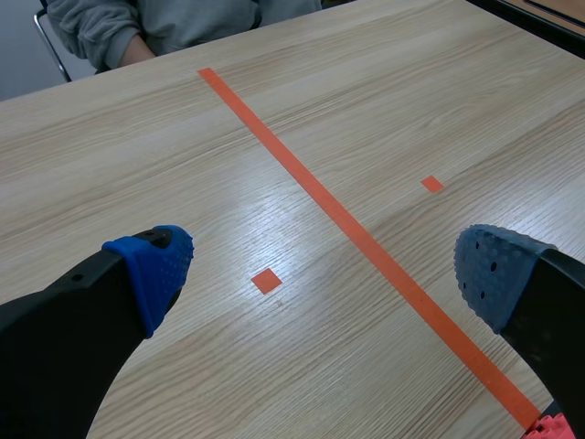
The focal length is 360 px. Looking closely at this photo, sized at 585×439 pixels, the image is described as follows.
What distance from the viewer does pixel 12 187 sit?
14.43 inches

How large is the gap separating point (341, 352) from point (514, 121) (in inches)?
15.43

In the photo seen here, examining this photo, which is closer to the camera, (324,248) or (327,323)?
(327,323)

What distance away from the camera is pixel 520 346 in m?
0.091

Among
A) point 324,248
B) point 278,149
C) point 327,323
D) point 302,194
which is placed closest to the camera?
point 327,323

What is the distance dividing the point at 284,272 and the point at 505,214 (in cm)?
24.5

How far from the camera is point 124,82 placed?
1.548ft

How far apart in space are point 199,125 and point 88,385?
0.397 m

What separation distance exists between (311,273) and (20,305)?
276 millimetres

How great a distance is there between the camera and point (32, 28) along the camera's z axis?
69.9 cm

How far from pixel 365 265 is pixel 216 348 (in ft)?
0.496

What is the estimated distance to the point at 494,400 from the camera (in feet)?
0.905

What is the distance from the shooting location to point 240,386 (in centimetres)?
27.3

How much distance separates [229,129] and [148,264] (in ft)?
1.202

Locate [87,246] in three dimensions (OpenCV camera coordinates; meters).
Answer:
(-0.195, 0.018, 0.333)

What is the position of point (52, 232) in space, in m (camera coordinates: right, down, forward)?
(-0.232, 0.006, 0.339)

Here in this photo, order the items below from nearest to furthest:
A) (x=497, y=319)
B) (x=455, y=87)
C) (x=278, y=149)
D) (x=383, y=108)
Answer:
(x=497, y=319) → (x=278, y=149) → (x=383, y=108) → (x=455, y=87)

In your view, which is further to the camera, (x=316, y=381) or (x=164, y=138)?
(x=164, y=138)

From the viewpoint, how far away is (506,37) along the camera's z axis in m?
0.589

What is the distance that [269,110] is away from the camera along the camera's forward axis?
0.456m

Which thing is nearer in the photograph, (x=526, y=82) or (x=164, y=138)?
(x=164, y=138)

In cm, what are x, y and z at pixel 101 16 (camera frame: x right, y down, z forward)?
(-32.2, -34.9, 58.7)

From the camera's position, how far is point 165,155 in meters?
0.402
